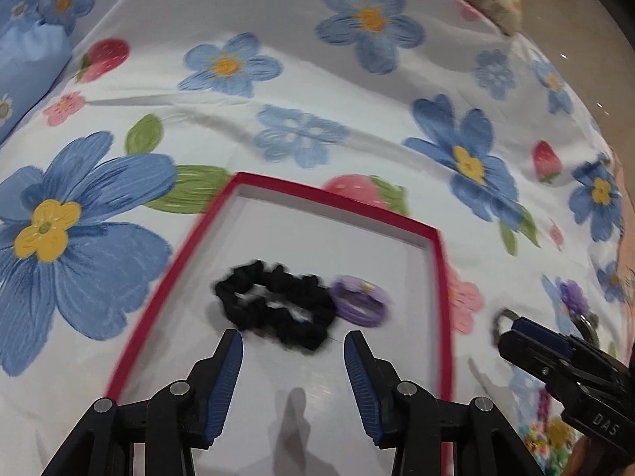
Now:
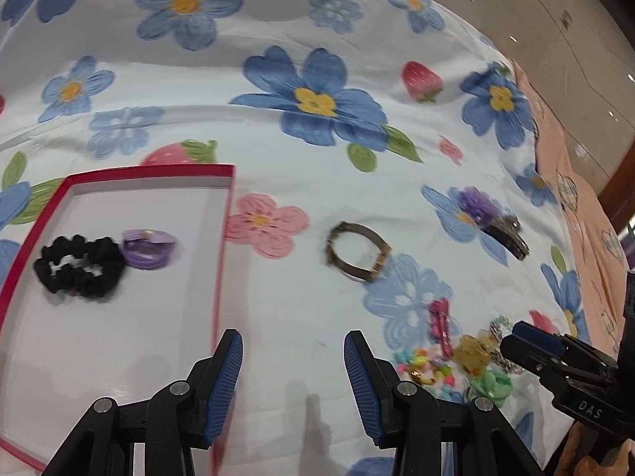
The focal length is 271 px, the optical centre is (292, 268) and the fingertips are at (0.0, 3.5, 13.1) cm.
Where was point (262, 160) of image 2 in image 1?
[445, 224]
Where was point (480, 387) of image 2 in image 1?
[555, 457]
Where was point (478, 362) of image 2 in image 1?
[561, 439]
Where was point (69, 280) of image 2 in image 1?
[260, 317]
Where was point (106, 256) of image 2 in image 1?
[319, 302]
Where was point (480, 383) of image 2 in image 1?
[557, 455]
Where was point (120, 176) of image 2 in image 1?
[307, 195]
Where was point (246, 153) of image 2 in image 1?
[431, 211]
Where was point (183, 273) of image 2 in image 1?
[398, 338]
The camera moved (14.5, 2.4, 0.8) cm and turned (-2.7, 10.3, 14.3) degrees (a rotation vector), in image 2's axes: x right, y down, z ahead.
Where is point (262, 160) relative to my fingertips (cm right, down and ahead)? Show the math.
Match in image 1: (445, 224)
Lens distortion: too large to triangulate
Depth ~ 30.1 cm
Right of the camera ~ -3.6 cm
Down from the camera ~ -12.8 cm
From the fingertips = (right, down, depth) - fingertips = (-3.6, -12.8, 30.1) - (0.0, 3.5, 13.1) = (-3.6, -16.3, 17.0) cm
Between the fingers? no
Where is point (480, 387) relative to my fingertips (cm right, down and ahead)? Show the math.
Match in image 1: (555, 457)
Lens distortion: too large to triangulate
Depth ~ 18.2 cm
Right of the camera ~ 16.8 cm
Down from the camera ~ 10.7 cm
From the fingertips = (right, down, depth) - fingertips = (16.8, 10.7, 18.2) - (0.0, 3.5, 13.1) = (16.8, 7.2, 5.1) cm
Between the fingers? no
